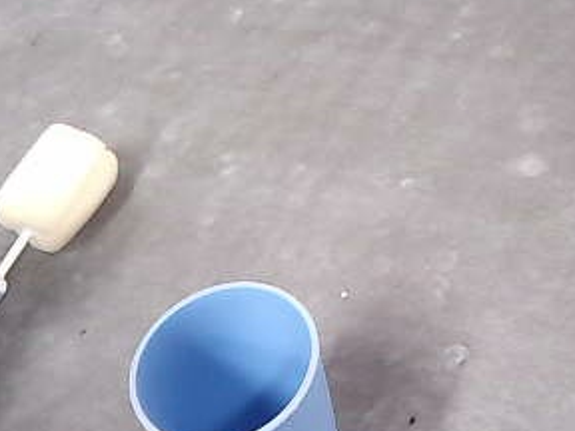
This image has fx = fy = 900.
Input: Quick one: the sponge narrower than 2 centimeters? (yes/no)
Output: No
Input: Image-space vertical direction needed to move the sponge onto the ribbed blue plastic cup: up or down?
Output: Down
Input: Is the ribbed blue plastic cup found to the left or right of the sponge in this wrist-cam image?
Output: Right
